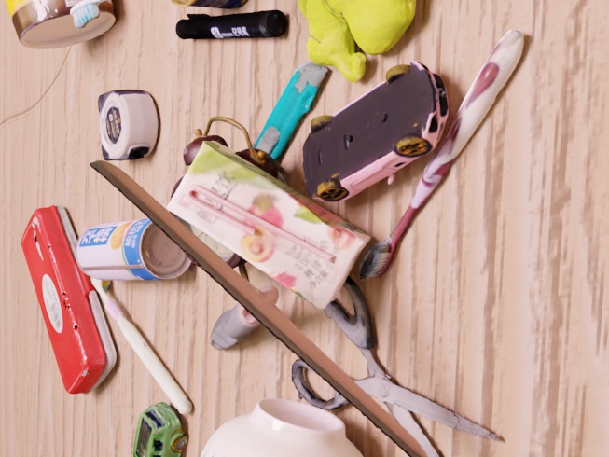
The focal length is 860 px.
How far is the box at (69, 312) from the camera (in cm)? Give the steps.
Edges: (41, 207), (95, 387)
Physical size ≈ 19.9 cm
Size in pixels = √((95 − 41)² + (387 − 207)²) = 188 px
Distance from the camera = focal length × physical size ÷ size in pixels = 860 × 19.9 ÷ 188 = 91.0 cm
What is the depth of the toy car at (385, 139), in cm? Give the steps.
Edges: (304, 183), (446, 90)
Physical size ≈ 10.3 cm
Size in pixels = √((446 − 304)² + (183 − 90)²) = 170 px
Distance from the camera = focal length × physical size ÷ size in pixels = 860 × 10.3 ÷ 170 = 52.1 cm
